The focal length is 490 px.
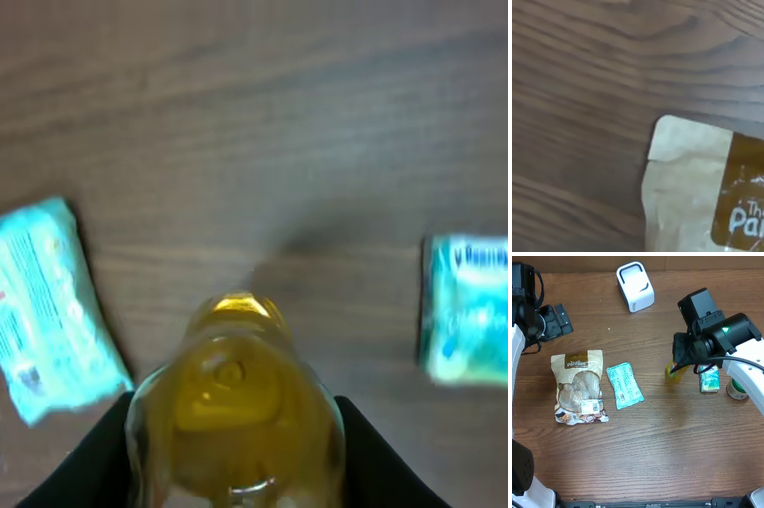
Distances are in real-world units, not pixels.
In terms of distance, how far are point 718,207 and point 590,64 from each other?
0.112 m

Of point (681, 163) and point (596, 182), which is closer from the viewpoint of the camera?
point (681, 163)

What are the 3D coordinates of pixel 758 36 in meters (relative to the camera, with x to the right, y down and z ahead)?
(0.072, -0.054, 0.286)

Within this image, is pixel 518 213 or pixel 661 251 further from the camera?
pixel 518 213

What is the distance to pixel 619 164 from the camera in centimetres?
29.6

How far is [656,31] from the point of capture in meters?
0.294

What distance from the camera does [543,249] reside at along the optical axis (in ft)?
0.992

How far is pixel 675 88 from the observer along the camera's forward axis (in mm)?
292

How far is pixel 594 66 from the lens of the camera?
29.8 centimetres

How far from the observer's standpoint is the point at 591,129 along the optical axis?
0.298 metres

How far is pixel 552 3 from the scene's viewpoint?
11.85 inches

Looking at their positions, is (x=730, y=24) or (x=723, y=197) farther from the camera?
(x=730, y=24)

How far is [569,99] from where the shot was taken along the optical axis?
30.0 cm

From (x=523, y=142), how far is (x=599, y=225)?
65 mm

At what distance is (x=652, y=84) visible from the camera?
29.4cm

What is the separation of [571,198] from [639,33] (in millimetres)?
105

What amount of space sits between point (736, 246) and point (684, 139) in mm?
67

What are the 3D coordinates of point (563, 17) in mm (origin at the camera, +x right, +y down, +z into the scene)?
(-40, -62, 300)

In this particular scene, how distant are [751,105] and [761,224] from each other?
73 mm

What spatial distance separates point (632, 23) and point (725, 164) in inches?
3.92

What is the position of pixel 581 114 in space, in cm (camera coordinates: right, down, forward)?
(-3.1, -0.7, 29.9)
